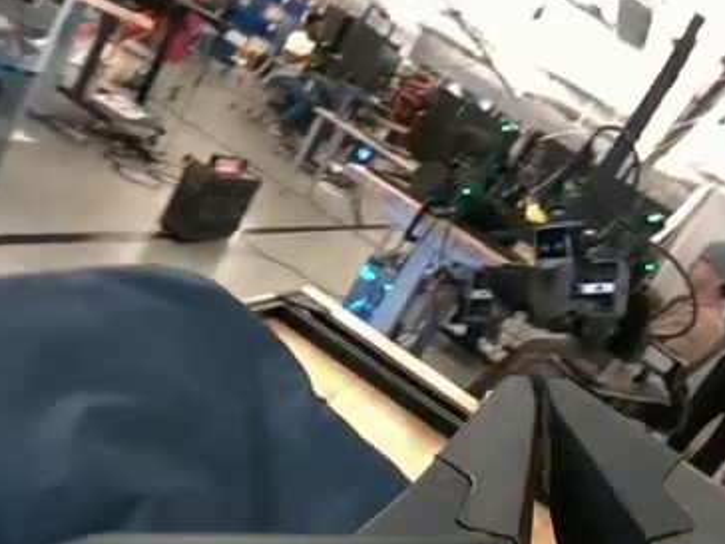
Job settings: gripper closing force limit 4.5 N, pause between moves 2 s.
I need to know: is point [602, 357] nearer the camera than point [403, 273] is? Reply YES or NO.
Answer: YES.
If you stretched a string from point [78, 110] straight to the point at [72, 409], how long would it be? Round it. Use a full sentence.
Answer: The 3D distance between point [78, 110] and the point at [72, 409] comes to 4.8 m.
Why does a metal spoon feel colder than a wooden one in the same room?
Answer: Metal conducts heat away from your hand faster than wood does.
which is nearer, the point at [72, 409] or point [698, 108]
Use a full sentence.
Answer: Between the point at [72, 409] and point [698, 108], the one closer to the camera is the point at [72, 409].
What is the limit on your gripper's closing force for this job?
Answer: 4.5 N
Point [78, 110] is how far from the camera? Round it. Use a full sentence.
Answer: From the viewpoint of this photo, point [78, 110] is 4.7 m away.
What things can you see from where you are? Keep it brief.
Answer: Blue fabric, gripper jaws, wooden surface, desks, cables, dark box, glowing lights, a person
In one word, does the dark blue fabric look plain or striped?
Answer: Plain
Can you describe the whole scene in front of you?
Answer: I see a tilted, somewhat blurry view of a busy indoor workspace with desks, cables and equipment with glowing green and blue lights. Dark gripper jaws are at the bottom, next to a large piece of dark blue fabric over a light wooden surface with a black edge. A dark boxy object stands on the floor further back, and a person is partly visible at the right edge.
